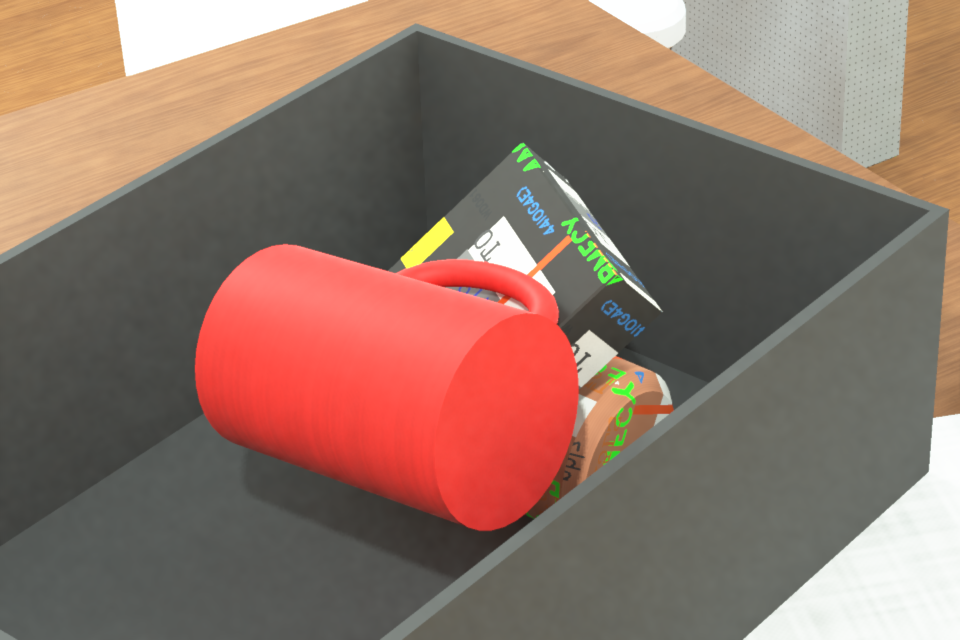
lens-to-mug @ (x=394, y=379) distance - 823 millimeters
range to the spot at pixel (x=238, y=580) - 957 millimeters
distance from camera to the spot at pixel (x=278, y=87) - 1297 millimeters
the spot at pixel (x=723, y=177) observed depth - 998 millimeters
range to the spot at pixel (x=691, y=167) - 1007 millimeters
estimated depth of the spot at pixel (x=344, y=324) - 844 millimeters
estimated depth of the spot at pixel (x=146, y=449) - 1028 millimeters
